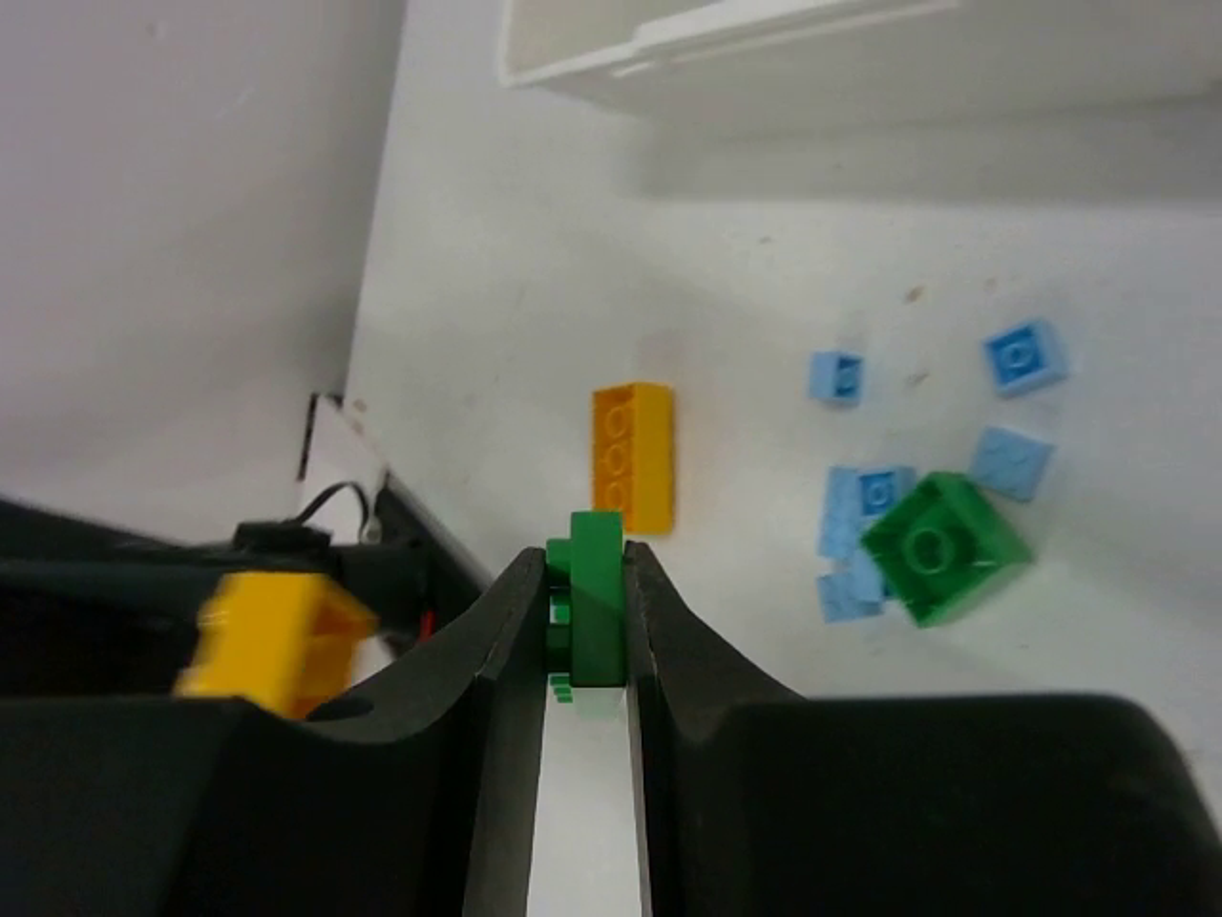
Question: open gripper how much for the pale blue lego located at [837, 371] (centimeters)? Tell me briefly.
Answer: The width across the pale blue lego located at [837, 371] works out to 1.8cm.

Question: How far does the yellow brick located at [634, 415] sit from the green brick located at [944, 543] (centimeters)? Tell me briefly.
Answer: Straight-line distance, the green brick located at [944, 543] to the yellow brick located at [634, 415]: 13.9cm.

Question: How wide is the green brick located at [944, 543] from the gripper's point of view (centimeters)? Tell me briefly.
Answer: The estimated width of the green brick located at [944, 543] is 3.4cm.

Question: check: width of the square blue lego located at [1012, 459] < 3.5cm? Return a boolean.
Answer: true

